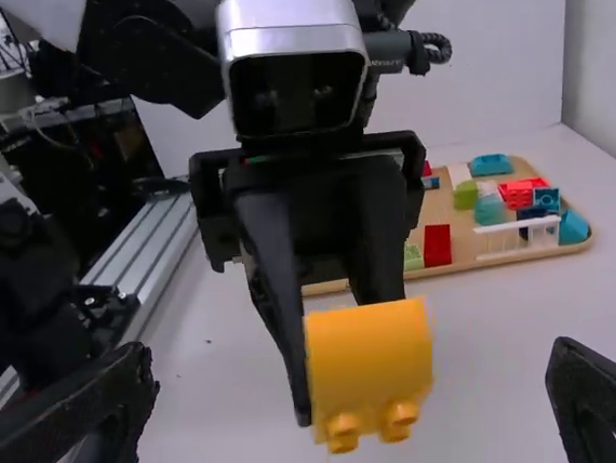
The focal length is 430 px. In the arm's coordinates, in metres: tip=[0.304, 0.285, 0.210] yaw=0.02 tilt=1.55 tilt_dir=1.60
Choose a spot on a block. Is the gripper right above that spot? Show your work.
Block: pixel (370, 360)
Where the gripper would land: (362, 413)
Gap right in the image ≈ 0.004 m
Gap up in the image ≈ 0.008 m
Image right, in the arm's axes = (cos(yaw), sin(yaw)) = (cos(0.02), sin(0.02)) = (1.000, 0.020)
Image up, in the arm's axes = (-sin(yaw), cos(yaw)) = (-0.020, 1.000)
Move = gap right × image right + gap up × image up = 0.004 × (1.000, 0.020) + 0.008 × (-0.020, 1.000) = (0.004, 0.008) m
Goal = tip + move = (0.304, 0.285) + (0.004, 0.008) = (0.308, 0.293) m
Length of the move = √(0.004² + 0.008²) = 0.009 m
Lined up (within 0.02 m)? 0.009 < 0.02, so yes
